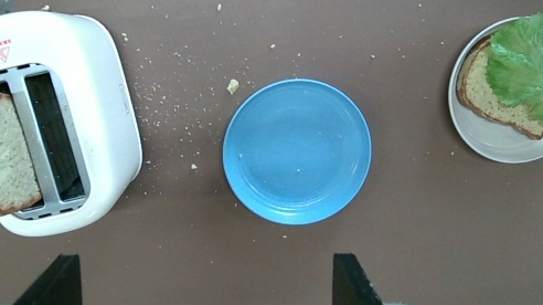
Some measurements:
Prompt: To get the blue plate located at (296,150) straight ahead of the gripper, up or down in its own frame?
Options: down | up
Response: down

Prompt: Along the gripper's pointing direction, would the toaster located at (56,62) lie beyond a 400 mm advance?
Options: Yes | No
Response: No

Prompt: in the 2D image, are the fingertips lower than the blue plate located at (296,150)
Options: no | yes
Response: yes

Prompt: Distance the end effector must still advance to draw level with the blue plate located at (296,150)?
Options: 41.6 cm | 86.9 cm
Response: 41.6 cm

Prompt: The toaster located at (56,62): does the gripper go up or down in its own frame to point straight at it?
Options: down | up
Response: up

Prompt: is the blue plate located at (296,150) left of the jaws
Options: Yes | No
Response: No

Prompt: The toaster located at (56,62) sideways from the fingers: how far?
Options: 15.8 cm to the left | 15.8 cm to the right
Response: 15.8 cm to the left

